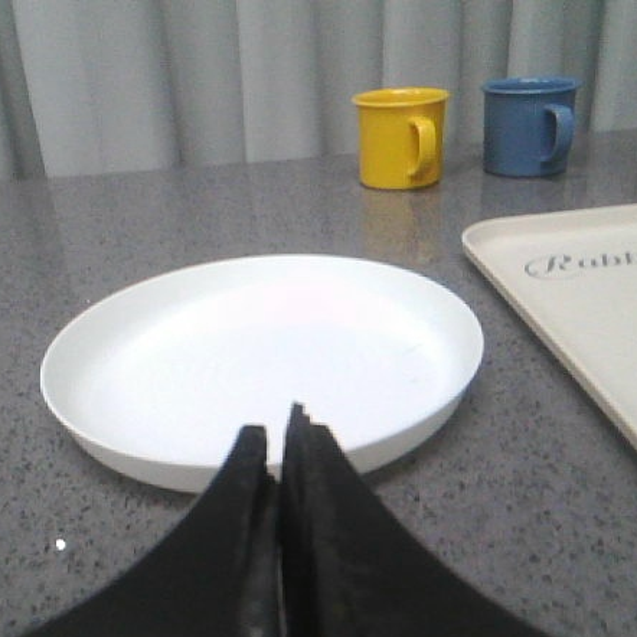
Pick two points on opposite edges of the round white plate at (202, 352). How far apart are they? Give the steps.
Physical span ≈ 17.1 cm
Edges: (43, 394), (481, 344)
Span in the image = √((481 - 43)² + (394 - 344)²) = 441 px
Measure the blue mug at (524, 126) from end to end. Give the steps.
Physical span ≈ 7.2 cm
Edges: (484, 126), (574, 126)
Span in the image = 574 - 484 = 90 px
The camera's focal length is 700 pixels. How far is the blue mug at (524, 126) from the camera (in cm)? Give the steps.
Distance from the camera = focal length · physical span / span in the image = 700 · 7.2 / 90 = 56.0 cm
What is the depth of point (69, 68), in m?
0.65
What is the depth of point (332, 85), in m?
0.69
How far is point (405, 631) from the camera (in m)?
0.06
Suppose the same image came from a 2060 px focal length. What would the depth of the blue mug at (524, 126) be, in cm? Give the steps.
Distance from the camera = focal length · physical span / span in the image = 2060 · 7.2 / 90 = 164.8 cm
